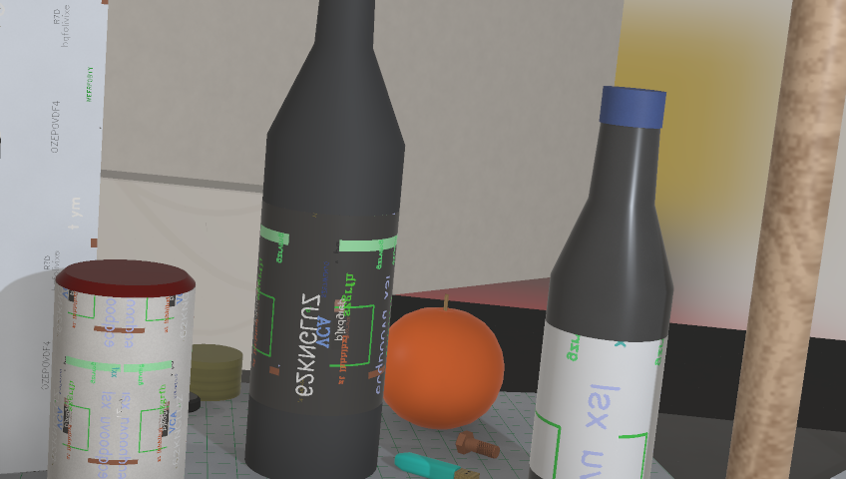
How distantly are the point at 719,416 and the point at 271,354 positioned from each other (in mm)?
3430

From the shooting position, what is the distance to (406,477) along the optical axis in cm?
69.3

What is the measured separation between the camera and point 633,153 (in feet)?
1.877

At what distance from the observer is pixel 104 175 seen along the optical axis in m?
2.975

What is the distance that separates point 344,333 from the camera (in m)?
0.655

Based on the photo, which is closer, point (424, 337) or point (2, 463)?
point (2, 463)

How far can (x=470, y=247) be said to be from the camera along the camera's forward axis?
5487 millimetres

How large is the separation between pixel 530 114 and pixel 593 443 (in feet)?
16.646

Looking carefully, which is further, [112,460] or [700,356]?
[700,356]

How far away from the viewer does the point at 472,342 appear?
75.3cm

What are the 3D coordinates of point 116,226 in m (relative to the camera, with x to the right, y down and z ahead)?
(-0.739, -0.032, 2.949)

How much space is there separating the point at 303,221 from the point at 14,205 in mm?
146

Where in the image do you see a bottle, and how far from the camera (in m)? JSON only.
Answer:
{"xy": [608, 309], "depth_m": 0.570}

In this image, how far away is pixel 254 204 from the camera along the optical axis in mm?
2921

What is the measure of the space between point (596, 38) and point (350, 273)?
5322 millimetres

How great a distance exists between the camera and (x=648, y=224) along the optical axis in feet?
1.896

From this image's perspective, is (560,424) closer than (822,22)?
No

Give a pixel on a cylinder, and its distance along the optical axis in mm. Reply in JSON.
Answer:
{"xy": [215, 372], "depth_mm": 792}

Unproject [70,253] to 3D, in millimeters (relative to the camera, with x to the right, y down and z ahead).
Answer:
(-183, 8, 637)
